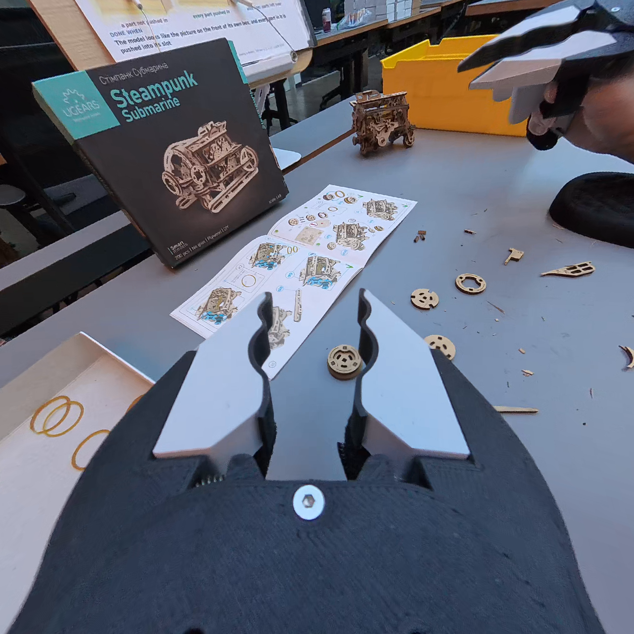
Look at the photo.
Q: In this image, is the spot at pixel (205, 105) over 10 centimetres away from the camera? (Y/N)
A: Y
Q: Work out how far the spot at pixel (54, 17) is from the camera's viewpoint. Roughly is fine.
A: About 24 centimetres
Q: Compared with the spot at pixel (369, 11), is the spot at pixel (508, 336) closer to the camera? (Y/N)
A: Y
